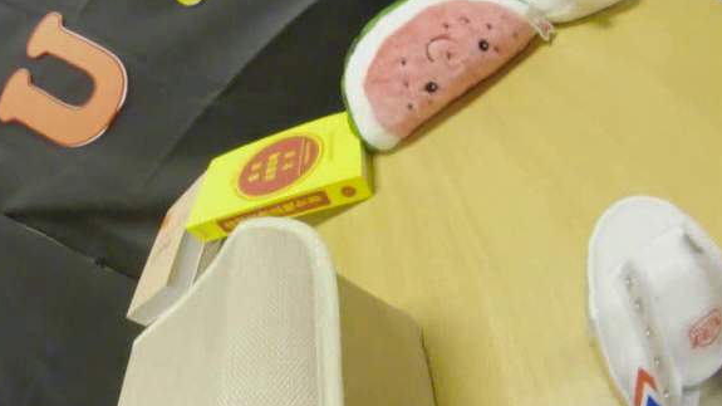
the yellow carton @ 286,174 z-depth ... 53.4 cm
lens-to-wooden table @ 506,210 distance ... 35.8 cm
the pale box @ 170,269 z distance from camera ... 51.6 cm
